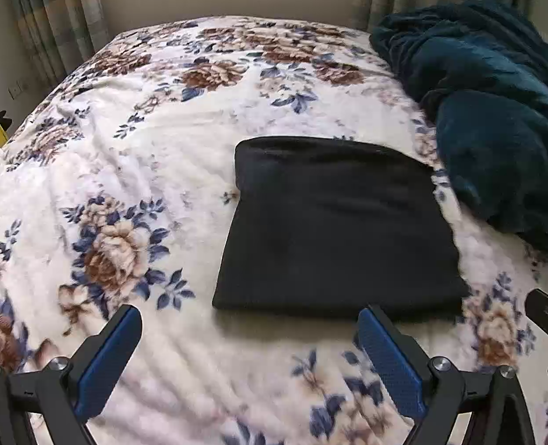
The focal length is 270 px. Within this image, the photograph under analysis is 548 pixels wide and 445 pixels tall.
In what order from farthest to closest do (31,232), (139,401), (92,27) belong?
(92,27)
(31,232)
(139,401)

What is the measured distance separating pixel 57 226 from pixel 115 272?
0.157 m

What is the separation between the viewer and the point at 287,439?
202 millimetres

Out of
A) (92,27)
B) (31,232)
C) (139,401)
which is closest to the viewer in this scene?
(139,401)

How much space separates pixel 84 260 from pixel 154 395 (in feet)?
0.652

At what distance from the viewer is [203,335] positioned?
0.263m

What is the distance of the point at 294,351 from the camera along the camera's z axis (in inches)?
10.22

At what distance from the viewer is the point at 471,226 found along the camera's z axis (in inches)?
14.52

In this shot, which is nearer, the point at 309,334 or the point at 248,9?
the point at 309,334

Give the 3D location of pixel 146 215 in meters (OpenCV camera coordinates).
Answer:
(-0.175, -0.010, 0.342)

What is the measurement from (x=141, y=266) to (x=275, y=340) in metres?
0.183

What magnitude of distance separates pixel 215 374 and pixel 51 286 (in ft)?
0.838

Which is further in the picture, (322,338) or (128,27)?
(128,27)

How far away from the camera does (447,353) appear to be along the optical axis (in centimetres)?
26.1

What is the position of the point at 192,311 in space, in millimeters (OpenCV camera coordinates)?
(-89, 99, 277)

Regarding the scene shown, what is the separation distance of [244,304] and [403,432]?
0.239 metres

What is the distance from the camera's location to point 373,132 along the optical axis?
18.55 inches

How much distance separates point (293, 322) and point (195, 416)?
0.478 ft

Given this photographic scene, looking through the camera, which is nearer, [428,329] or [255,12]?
[428,329]

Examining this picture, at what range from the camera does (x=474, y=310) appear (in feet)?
0.957

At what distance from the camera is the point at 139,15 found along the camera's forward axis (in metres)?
0.990

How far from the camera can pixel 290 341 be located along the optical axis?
26.5 cm

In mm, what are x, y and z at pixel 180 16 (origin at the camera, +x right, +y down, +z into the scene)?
(-449, -1066, 1025)
